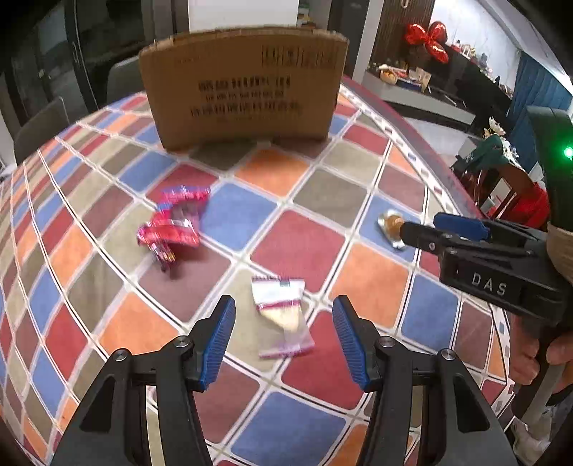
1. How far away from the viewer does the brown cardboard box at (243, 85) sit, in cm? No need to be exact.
20 cm
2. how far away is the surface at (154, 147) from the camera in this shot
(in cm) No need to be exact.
26 cm
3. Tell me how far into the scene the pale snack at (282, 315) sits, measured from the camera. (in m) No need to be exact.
0.16 m
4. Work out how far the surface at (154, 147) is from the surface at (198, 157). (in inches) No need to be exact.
4 in
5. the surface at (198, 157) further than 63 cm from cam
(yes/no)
no
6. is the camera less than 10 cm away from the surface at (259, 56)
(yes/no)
no
